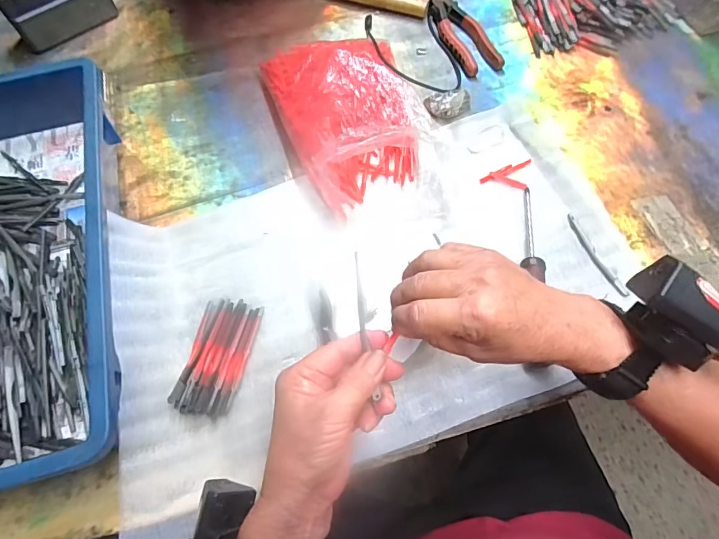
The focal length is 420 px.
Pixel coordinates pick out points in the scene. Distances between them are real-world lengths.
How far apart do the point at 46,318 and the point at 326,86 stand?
0.362m

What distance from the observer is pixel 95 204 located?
39.0cm

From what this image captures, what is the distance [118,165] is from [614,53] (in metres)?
0.669

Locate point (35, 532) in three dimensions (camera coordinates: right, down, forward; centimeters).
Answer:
(-26.1, 21.2, 33.7)

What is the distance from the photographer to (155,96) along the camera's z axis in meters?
0.542

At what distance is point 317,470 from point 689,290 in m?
0.234

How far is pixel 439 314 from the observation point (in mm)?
250

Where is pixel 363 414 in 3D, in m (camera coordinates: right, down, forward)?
(0.003, 0.101, 0.292)

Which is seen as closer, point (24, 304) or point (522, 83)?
point (24, 304)

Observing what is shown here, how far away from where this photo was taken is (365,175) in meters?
0.485

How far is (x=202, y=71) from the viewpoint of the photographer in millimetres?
567

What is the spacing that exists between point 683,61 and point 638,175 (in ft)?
0.758

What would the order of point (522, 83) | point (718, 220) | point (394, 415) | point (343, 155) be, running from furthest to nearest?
point (522, 83) → point (718, 220) → point (343, 155) → point (394, 415)

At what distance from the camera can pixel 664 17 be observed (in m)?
0.610

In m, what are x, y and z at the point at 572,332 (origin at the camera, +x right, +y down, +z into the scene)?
(0.132, 0.039, 0.259)

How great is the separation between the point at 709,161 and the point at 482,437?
1.401ft

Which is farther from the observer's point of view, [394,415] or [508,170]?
[508,170]

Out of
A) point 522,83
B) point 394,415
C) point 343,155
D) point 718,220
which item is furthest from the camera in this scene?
point 522,83

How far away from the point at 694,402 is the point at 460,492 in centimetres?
27.1

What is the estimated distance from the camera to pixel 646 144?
512 millimetres

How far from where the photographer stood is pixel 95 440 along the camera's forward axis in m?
0.302

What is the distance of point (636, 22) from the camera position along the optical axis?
59.3 centimetres

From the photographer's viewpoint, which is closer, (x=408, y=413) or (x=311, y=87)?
(x=408, y=413)
